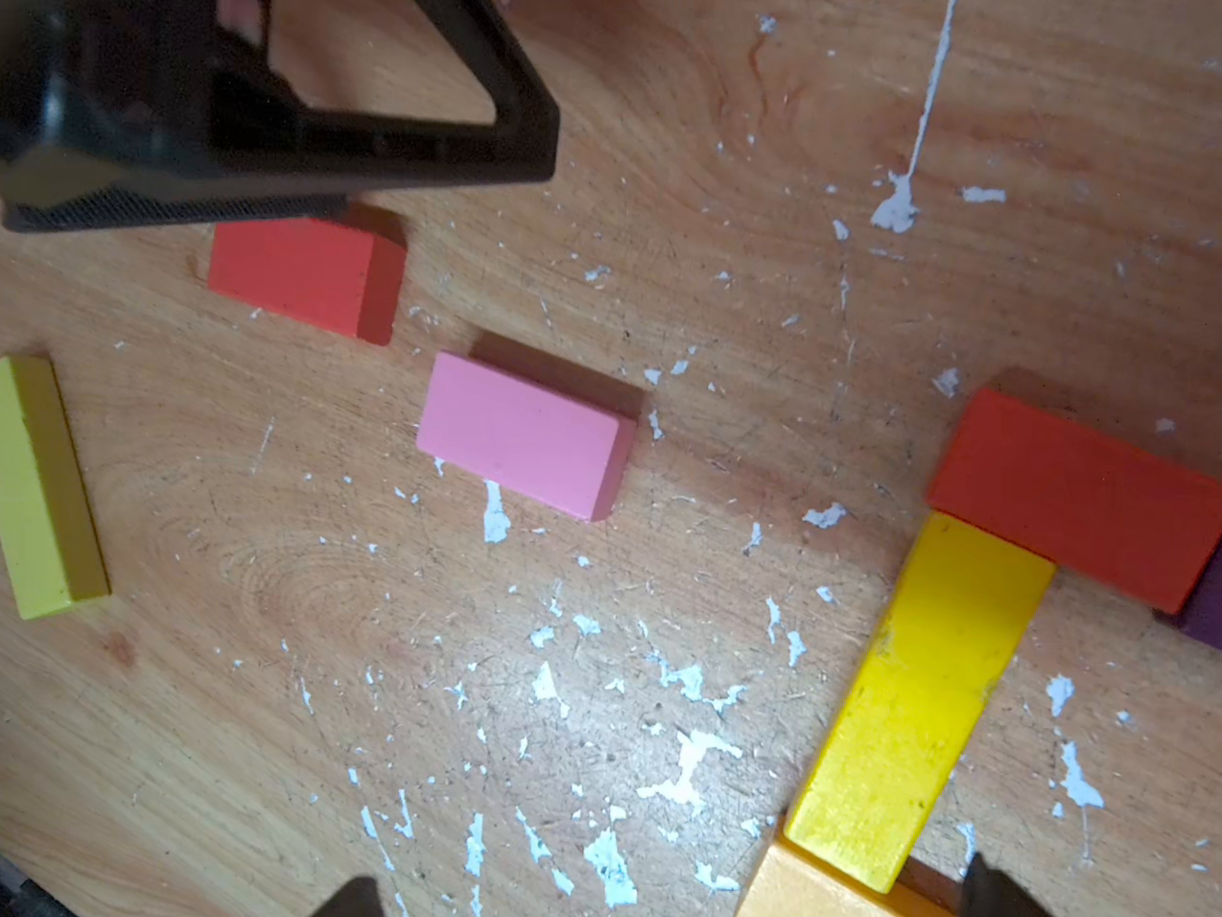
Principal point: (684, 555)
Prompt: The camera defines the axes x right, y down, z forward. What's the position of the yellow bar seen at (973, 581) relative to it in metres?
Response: (0.072, 0.009, 0.156)

